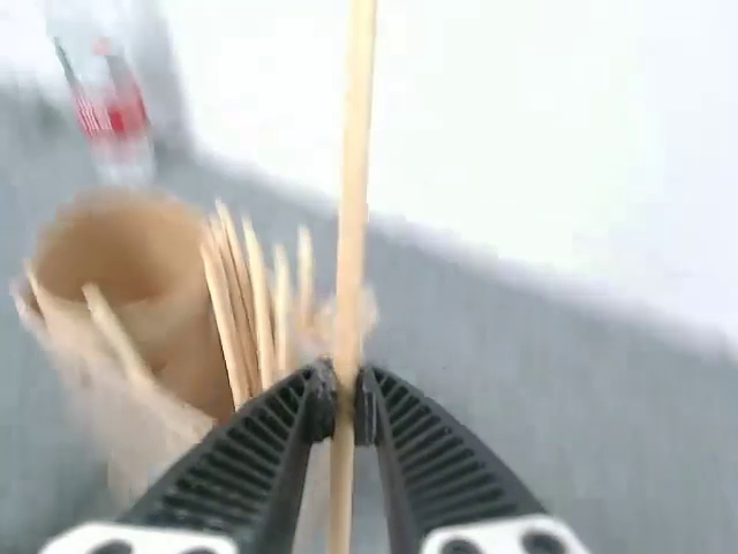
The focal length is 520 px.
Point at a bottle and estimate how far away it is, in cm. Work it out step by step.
Position in the image: (85, 29)
Endpoints: (72, 98), (138, 83)
Size in pixels = sqrt((138 - 72)^2 + (98 - 83)^2) = 68 px
Actual size: about 6.1 cm
Distance = focal length * actual size / size in pixels = 520 * 6.1 / 68 = 46.6 cm
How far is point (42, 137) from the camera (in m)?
0.618
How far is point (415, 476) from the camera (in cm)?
9.1
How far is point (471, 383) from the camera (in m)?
0.419
